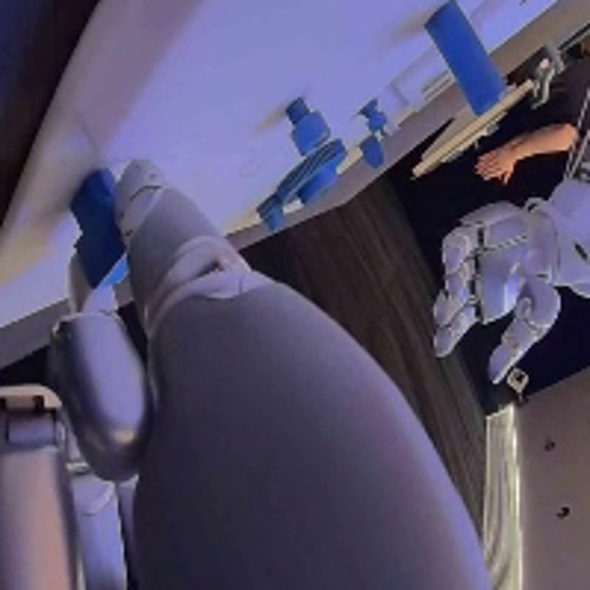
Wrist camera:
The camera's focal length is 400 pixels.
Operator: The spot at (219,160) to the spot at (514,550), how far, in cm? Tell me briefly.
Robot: Measured in 3D, the distance from the spot at (219,160) to the spot at (514,550) is 247.2 centimetres.
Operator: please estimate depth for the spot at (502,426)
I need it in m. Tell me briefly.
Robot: The depth of the spot at (502,426) is 2.965 metres.
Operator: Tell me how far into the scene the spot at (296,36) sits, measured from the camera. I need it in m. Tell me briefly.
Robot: The camera sees the spot at (296,36) at a depth of 0.101 metres.
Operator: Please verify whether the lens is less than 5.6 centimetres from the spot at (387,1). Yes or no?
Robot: No
